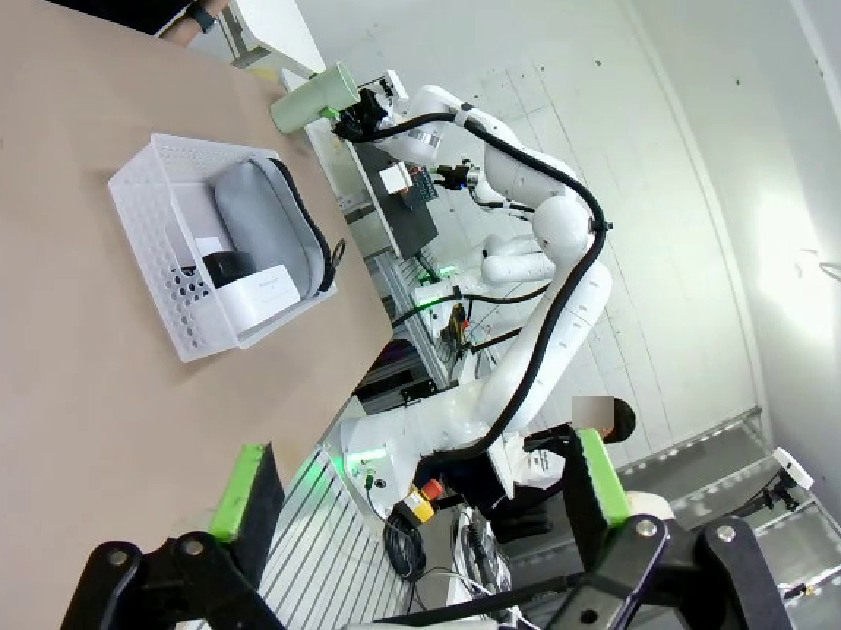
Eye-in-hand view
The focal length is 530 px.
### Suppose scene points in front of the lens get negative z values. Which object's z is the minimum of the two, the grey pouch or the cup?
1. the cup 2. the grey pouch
1

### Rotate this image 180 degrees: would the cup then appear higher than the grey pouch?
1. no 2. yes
1

